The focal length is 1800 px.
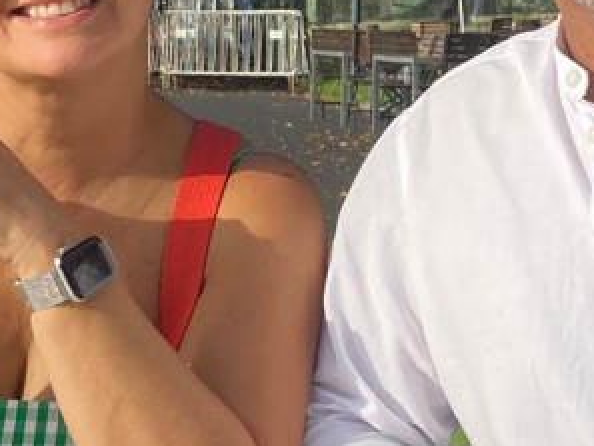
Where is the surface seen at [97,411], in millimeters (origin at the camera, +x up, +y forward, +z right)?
(-232, 2267, -247)

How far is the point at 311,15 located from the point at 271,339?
93.8ft

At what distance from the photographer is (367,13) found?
1168 inches

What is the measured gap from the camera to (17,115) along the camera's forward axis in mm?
2645

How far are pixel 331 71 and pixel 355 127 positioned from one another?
925cm

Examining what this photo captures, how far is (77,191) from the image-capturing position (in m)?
2.66

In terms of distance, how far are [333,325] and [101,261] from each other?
373 millimetres

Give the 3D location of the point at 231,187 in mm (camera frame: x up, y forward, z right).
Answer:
(53, 2631, -96)

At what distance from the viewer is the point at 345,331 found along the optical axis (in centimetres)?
247

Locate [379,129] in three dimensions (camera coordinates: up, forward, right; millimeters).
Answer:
(966, 18488, 844)

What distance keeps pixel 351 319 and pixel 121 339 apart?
356 mm

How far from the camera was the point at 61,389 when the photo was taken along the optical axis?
2281mm

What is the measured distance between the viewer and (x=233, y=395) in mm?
2423

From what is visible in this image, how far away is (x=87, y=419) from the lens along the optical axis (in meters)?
2.27

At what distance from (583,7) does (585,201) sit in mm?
299

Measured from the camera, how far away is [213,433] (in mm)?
2305

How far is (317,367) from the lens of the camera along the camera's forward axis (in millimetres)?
2526

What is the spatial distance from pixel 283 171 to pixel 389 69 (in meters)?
18.2
